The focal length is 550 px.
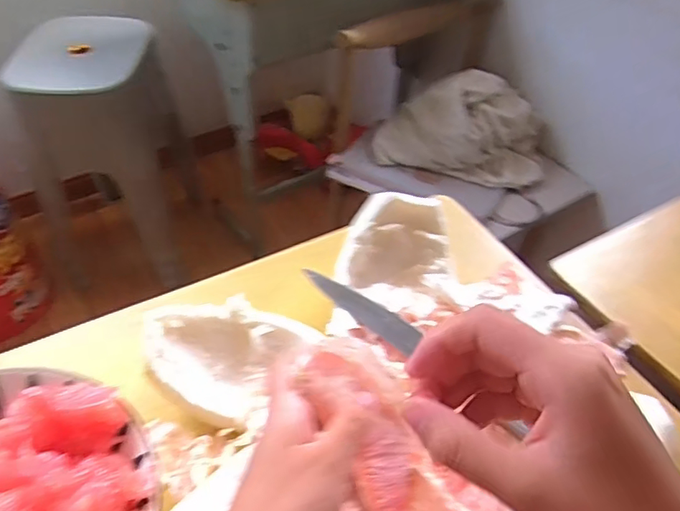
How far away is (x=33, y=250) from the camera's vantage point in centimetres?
130.7

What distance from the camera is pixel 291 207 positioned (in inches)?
64.60

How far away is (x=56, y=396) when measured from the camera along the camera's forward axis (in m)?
0.326

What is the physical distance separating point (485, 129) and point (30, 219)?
1.060 m

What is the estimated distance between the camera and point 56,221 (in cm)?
125.5

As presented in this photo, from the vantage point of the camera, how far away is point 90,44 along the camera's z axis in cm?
114.5

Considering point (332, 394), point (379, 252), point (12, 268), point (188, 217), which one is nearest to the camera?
point (332, 394)

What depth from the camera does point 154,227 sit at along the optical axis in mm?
1320

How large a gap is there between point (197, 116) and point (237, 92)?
22.65 inches

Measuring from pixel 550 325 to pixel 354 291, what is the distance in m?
0.161

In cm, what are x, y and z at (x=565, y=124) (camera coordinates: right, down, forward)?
(61.2, -35.5, 148.4)

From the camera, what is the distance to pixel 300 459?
24.1 cm

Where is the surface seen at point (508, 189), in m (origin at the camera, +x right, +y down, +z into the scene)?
(0.339, -0.132, 1.101)

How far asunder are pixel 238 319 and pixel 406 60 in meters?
1.251

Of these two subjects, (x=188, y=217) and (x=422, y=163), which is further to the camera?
(x=188, y=217)

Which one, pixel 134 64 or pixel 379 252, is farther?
pixel 134 64

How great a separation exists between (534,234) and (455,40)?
477mm

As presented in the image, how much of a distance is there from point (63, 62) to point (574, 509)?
4.032 feet

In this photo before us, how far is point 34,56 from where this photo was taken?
1104 mm

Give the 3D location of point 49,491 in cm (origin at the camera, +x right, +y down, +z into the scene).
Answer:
(-14.8, 12.0, 27.8)

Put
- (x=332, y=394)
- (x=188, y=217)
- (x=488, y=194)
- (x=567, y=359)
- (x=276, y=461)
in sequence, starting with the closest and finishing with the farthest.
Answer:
1. (x=567, y=359)
2. (x=276, y=461)
3. (x=332, y=394)
4. (x=488, y=194)
5. (x=188, y=217)

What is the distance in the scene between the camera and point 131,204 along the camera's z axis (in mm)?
1280

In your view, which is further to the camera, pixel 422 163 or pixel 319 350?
pixel 422 163
